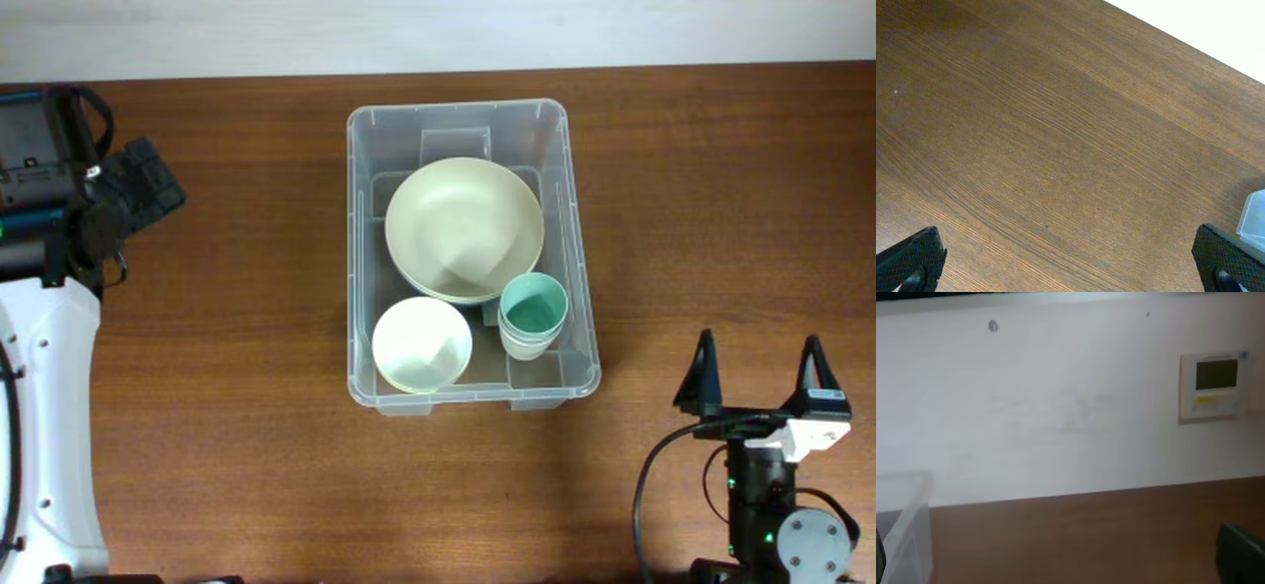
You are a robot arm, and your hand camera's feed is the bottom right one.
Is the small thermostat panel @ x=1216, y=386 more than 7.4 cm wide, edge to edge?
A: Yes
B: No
A
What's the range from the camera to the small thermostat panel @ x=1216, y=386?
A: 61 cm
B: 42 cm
A
